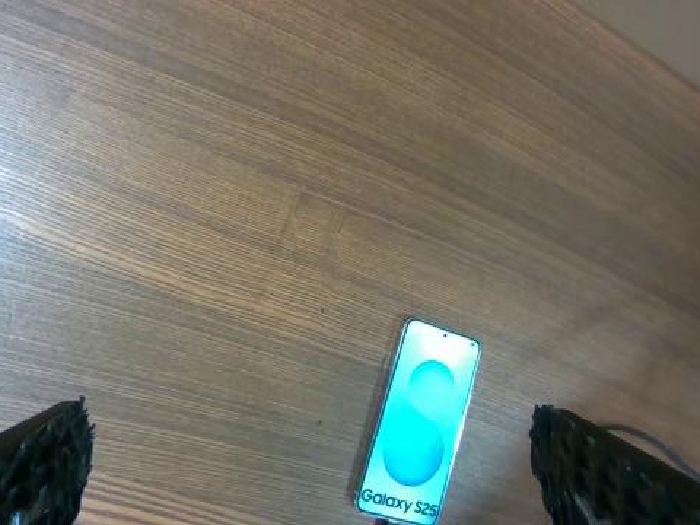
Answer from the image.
From the lens, the phone at pixel (422, 420) is about 36 cm away.
To center on the phone at pixel (422, 420), the arm must translate right.
